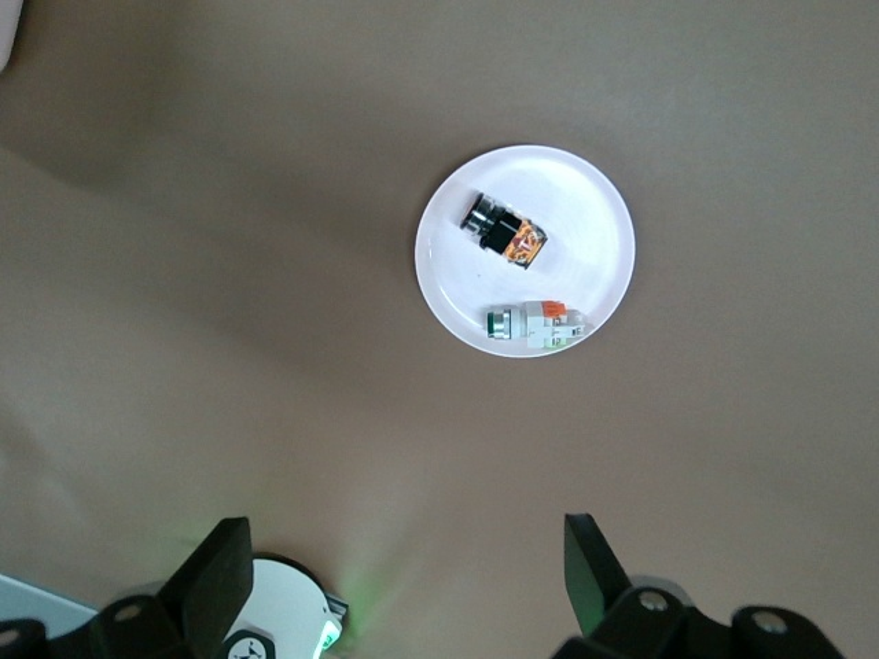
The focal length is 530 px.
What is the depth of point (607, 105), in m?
0.414
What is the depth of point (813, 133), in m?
0.406
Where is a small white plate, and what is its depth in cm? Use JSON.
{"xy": [584, 264], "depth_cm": 45.9}
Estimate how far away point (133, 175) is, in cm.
47.2
